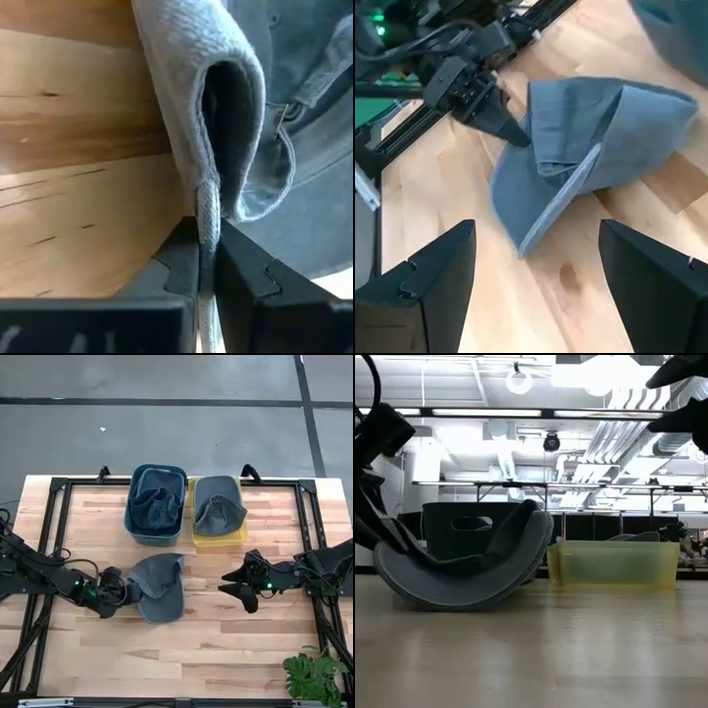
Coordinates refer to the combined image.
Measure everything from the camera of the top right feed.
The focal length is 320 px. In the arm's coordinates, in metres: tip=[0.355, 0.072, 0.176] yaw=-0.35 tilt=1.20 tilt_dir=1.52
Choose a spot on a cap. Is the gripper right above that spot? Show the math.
Cap: pixel (595, 147)
Going straight down, the gripper lands at: (690, 347)
Offset right in the picture ≈ -0.006 m
Offset up in the picture ≈ 0.138 m
Picture right, in the arm's axes = (cos(yaw), sin(yaw)) = (cos(-0.35), sin(-0.35)) = (0.939, -0.343)
Picture up, in the arm's axes = (-sin(yaw), cos(yaw)) = (0.343, 0.939)
Move = offset right × picture right + offset up × picture up = -0.006 × (0.939, -0.343) + 0.138 × (0.343, 0.939) = (0.042, 0.132) m
New position = tip + move = (0.355, 0.072) + (0.042, 0.132) = (0.397, 0.204) m
Distance to move = √(0.042² + 0.132²) = 0.139 m
Lined up (within 0.02 m)? 0.139 ≥ 0.02, so no
